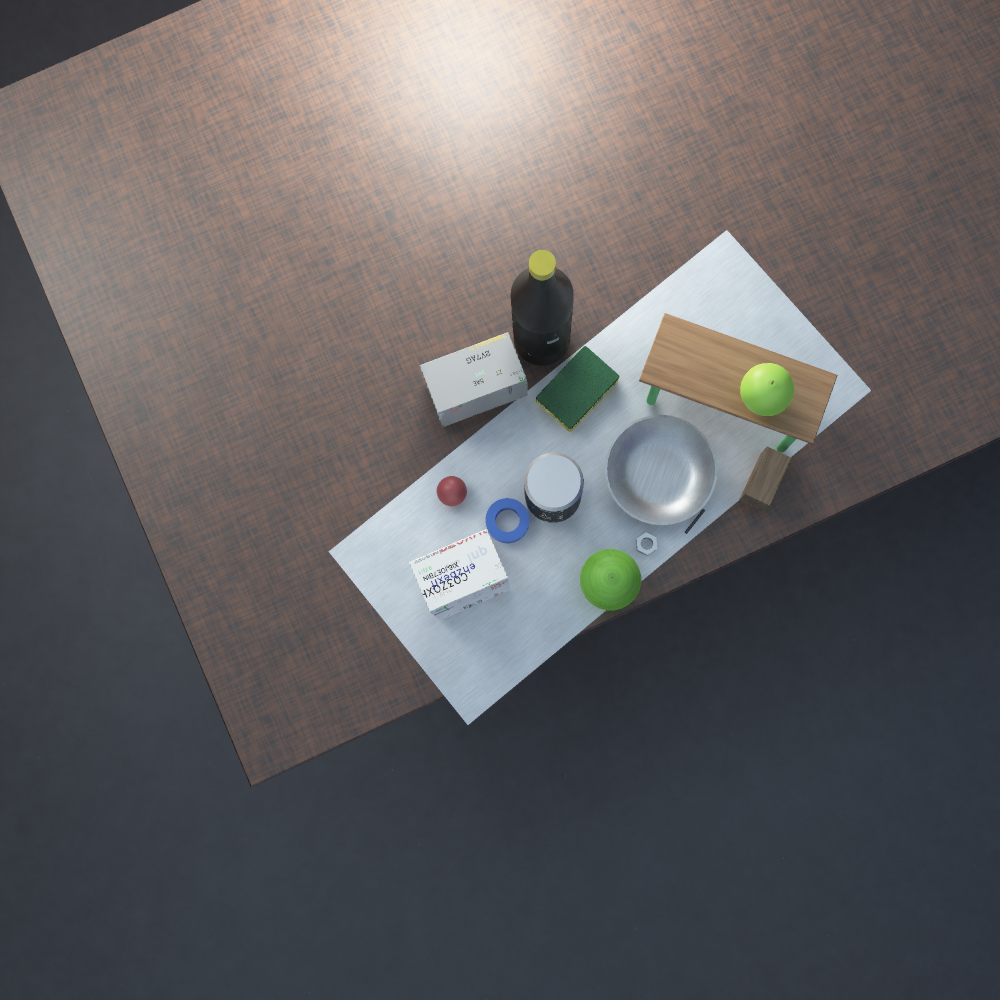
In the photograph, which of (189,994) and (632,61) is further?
(189,994)

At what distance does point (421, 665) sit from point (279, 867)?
1.07m

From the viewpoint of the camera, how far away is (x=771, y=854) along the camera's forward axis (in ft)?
8.27

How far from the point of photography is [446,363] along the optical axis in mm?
1639

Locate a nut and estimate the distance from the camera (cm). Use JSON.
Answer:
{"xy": [651, 539], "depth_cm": 166.8}

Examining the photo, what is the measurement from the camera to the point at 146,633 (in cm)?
262.6

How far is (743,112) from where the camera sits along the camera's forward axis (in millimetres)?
1769

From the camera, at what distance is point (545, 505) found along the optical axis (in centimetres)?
158.1

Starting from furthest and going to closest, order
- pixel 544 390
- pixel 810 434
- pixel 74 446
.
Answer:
1. pixel 74 446
2. pixel 544 390
3. pixel 810 434

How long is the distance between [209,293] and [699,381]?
676 mm

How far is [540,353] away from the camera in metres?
1.66

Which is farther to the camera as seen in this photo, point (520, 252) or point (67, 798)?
point (67, 798)

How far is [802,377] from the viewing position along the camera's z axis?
1.59 m

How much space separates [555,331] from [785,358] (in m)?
0.29

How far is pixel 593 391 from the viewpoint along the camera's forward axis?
1.69 meters

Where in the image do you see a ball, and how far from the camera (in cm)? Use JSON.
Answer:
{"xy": [451, 491], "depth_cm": 165.8}

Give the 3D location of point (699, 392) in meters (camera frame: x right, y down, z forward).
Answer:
(0.247, -0.133, 1.593)

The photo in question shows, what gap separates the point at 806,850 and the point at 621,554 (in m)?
1.18

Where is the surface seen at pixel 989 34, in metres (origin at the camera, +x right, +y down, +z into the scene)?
(0.677, -0.643, 1.775)
